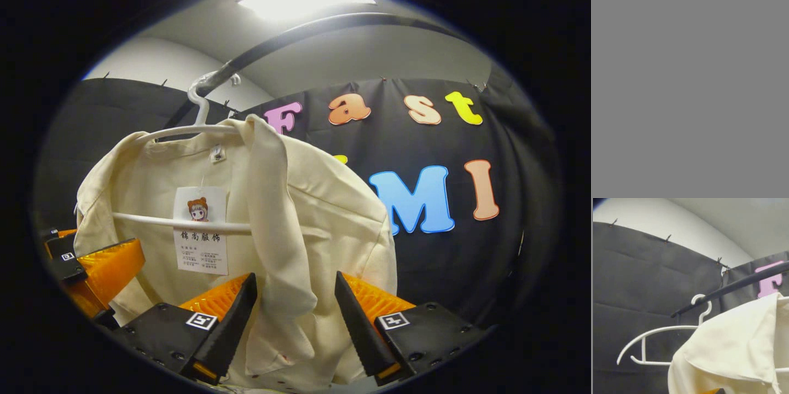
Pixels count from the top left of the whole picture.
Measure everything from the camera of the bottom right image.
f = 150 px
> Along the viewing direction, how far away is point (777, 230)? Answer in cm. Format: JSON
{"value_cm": 186.3}
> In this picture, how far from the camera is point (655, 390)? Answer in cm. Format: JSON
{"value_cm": 69.8}
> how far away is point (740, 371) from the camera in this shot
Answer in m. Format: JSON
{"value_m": 0.092}
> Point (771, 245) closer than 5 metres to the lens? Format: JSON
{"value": true}
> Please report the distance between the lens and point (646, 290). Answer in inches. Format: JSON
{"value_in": 39.1}
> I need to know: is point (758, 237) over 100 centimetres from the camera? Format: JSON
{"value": true}
